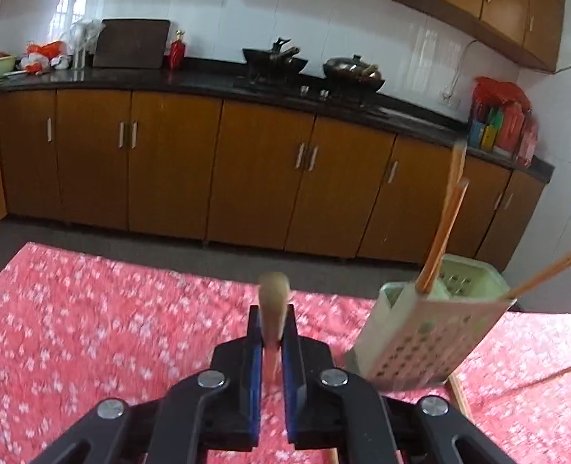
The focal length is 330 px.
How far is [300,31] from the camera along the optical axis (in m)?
1.550

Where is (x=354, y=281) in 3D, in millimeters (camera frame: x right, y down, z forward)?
(342, 243, 1565)

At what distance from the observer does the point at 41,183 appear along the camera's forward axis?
1236mm

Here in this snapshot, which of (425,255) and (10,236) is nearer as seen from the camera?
(10,236)

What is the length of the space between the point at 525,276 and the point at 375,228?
1.135 m

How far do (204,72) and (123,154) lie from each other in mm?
656

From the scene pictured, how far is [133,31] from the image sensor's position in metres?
1.377

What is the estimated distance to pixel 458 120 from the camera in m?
1.882

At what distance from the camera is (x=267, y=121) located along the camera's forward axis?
125.3cm

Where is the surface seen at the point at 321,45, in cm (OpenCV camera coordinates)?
(21.0, -104.3, 160.0)

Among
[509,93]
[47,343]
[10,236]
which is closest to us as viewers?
[47,343]

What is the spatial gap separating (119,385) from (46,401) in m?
0.076

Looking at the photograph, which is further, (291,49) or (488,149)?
(488,149)

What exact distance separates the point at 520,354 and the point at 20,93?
1871 millimetres

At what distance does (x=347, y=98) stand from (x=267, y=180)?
57.3 centimetres

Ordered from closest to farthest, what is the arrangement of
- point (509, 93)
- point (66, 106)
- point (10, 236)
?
1. point (66, 106)
2. point (10, 236)
3. point (509, 93)

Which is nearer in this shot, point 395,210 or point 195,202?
point 195,202

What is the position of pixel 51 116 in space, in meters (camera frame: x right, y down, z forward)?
(-1.019, -0.514, 1.091)

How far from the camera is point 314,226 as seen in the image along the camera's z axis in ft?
5.044

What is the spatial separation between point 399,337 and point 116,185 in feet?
4.519

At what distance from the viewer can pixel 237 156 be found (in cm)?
131.4

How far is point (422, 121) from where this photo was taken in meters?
1.793

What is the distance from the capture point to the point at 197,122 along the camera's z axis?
3.995 ft
